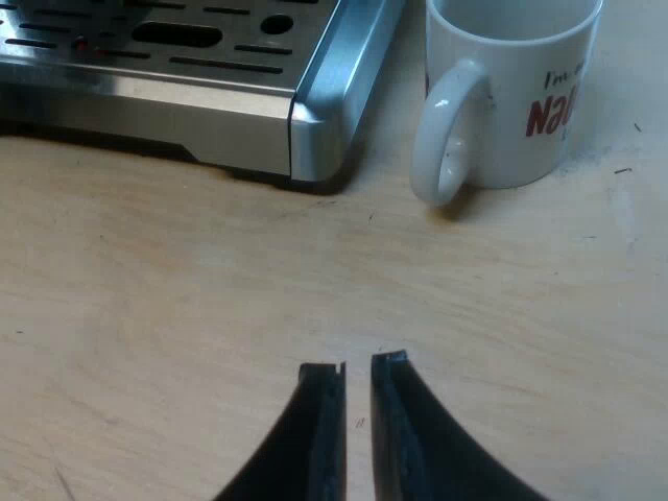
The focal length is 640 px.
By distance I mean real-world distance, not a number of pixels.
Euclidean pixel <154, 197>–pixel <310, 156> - 0.10 metres
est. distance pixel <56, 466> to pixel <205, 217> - 0.14 metres
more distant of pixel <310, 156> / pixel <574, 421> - pixel <310, 156>
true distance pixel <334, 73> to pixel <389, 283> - 0.12 metres
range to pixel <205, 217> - 0.36 metres
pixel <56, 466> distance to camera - 0.28 metres
